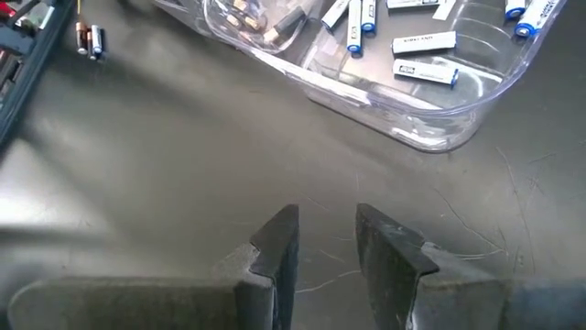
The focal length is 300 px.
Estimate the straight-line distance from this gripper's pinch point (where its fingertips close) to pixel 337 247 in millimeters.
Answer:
124

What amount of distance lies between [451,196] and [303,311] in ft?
0.45

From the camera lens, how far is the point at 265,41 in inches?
11.20

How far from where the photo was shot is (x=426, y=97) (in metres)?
0.21

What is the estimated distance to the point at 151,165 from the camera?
0.33 meters

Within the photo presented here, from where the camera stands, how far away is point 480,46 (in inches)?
8.01

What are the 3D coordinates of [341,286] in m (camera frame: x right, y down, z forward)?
(0.032, 0.087, 0.217)

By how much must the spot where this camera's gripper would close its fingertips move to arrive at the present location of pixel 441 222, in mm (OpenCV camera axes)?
(85, 18, 88)

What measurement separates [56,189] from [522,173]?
524 mm

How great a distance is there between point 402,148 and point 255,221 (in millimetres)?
135

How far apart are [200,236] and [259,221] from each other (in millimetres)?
67

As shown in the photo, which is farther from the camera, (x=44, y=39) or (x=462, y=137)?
(x=44, y=39)

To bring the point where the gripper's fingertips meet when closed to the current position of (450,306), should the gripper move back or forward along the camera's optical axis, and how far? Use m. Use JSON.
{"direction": "back", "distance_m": 0.058}

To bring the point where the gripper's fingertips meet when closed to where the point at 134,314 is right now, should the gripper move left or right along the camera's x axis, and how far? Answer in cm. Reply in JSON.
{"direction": "left", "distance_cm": 3.1}

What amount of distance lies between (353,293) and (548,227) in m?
0.13

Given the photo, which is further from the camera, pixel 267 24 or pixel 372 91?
pixel 267 24

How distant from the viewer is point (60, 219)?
39.0 cm

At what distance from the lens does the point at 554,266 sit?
6.61 inches

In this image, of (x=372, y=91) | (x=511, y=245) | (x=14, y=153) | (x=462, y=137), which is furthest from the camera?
(x=14, y=153)

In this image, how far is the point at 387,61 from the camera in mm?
231

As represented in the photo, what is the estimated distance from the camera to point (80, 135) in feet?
1.33

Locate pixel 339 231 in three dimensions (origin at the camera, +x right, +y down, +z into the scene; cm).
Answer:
(3.1, 4.8, 22.6)

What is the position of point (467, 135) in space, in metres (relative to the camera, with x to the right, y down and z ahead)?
(0.113, -0.022, 0.198)

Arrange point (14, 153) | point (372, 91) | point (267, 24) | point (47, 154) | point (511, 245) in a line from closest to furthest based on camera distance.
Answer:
point (511, 245) → point (372, 91) → point (267, 24) → point (47, 154) → point (14, 153)

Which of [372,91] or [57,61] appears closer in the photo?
[372,91]

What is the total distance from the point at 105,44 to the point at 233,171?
314 millimetres

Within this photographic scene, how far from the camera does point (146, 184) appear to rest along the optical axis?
1.078ft
